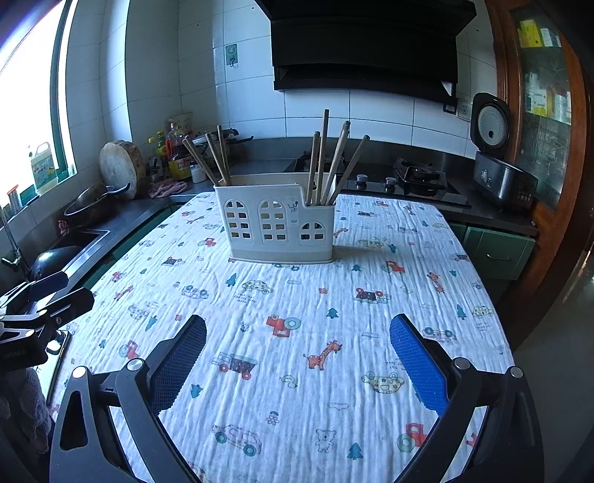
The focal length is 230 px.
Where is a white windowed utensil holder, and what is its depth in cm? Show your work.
Location: (271, 225)
Edges: (224, 220), (333, 216)
Size in the image = √((333 - 224)² + (220 - 216)²) = 109 px
Actual size ≈ 18.3 cm
Distance from the camera = focal length · actual size / size in the image = 230 · 18.3 / 109 = 38.6 cm
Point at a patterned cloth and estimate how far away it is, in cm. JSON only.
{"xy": [297, 388], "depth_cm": 22.1}
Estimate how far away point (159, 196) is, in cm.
81.0
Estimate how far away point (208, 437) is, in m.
0.167
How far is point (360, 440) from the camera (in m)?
0.163
